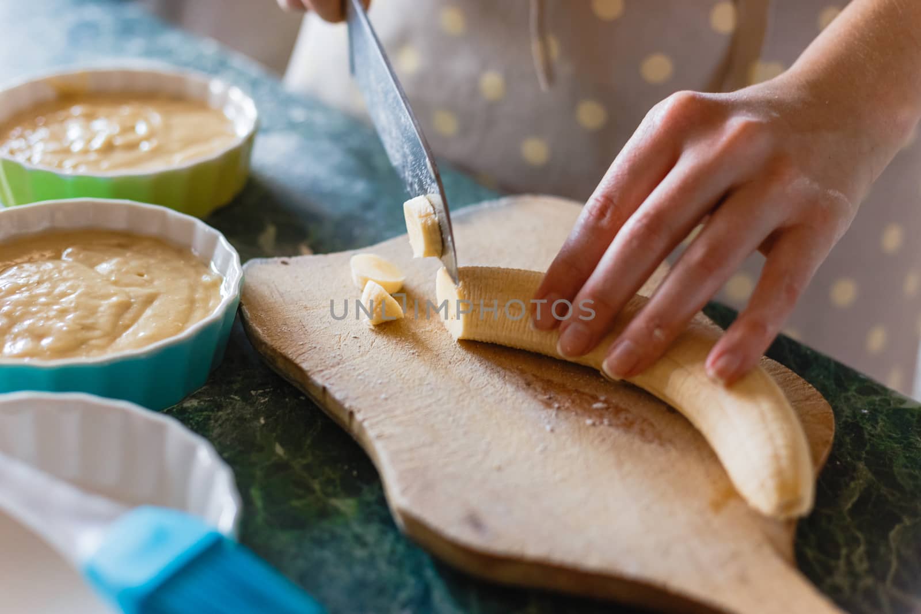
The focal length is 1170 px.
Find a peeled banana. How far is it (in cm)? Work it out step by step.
Location: (673, 380)
Edge pixels: (441, 270), (814, 474)
Span in the image = √((814 − 441)² + (474 − 270)²) = 425 px
True span ≈ 14.5 cm
Depth = focal length × true span / span in the image = 1170 × 14.5 / 425 = 39.9 cm
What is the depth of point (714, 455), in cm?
40.1
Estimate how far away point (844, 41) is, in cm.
46.9
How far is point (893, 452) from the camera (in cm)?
43.1
